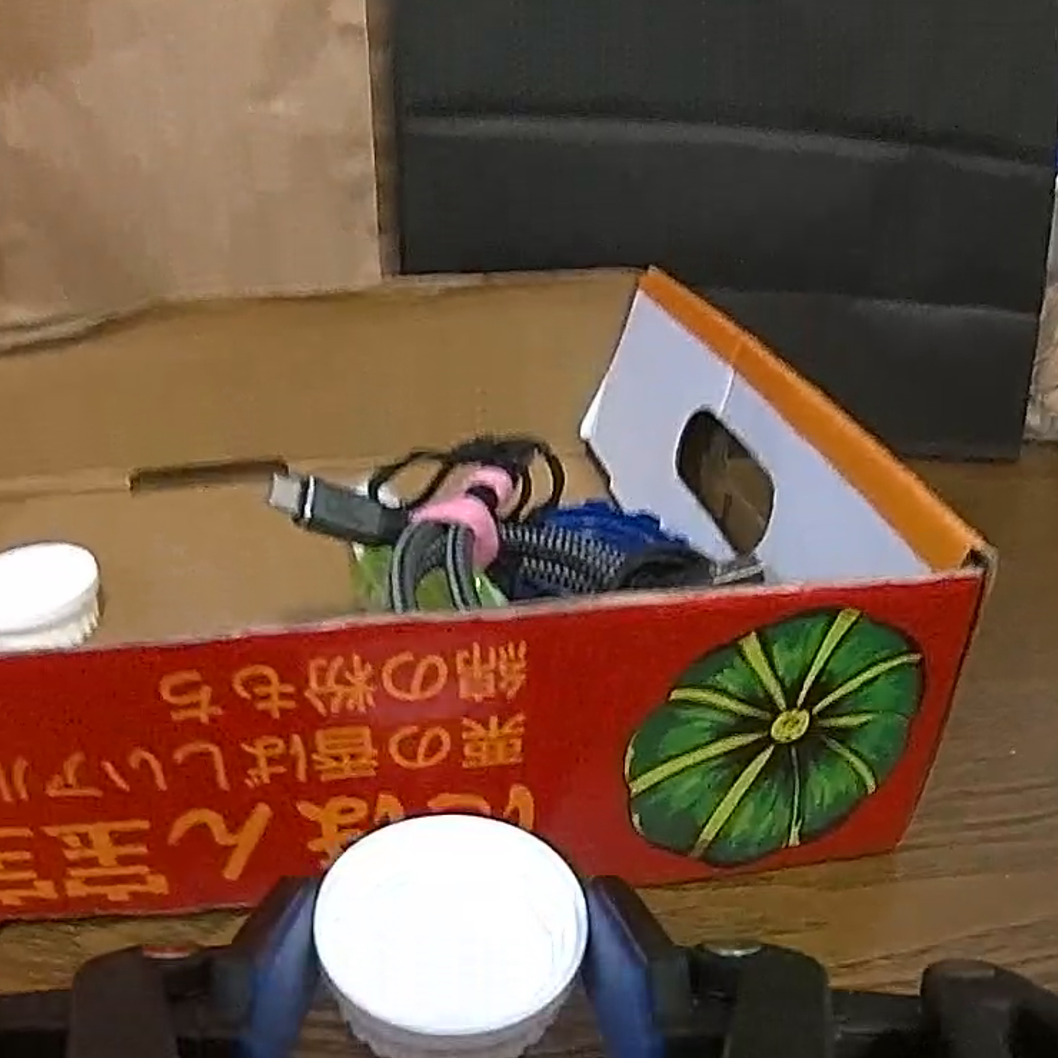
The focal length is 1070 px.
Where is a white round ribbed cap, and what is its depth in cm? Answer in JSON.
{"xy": [451, 974], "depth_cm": 12.5}
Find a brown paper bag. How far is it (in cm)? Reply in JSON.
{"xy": [147, 59], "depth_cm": 36.9}
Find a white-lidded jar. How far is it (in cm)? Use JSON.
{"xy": [33, 595], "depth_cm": 28.1}
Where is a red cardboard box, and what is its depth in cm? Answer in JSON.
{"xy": [205, 788], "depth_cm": 17.8}
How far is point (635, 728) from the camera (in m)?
0.183
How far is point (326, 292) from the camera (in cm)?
35.5
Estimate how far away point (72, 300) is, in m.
0.419
